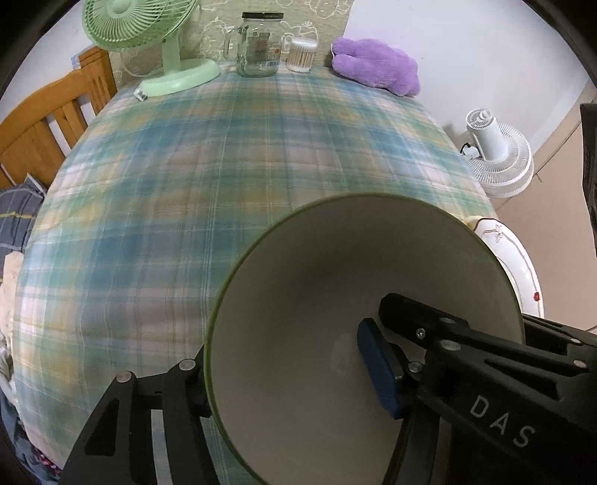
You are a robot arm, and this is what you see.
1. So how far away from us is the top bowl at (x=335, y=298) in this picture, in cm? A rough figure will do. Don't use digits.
Twelve centimetres.
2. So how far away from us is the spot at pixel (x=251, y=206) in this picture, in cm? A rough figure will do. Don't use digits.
Nineteen centimetres.
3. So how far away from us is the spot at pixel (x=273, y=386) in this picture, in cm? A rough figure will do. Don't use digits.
Nine centimetres.
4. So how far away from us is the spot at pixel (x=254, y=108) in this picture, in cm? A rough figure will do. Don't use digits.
Twenty-six centimetres.
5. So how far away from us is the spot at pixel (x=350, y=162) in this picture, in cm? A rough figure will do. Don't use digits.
Twenty-four centimetres.
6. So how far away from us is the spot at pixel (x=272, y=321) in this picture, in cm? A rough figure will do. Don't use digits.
Ten centimetres.
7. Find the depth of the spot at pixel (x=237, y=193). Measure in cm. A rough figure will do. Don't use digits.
Twenty centimetres.
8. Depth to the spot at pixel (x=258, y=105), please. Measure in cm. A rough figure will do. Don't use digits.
Twenty-seven centimetres.
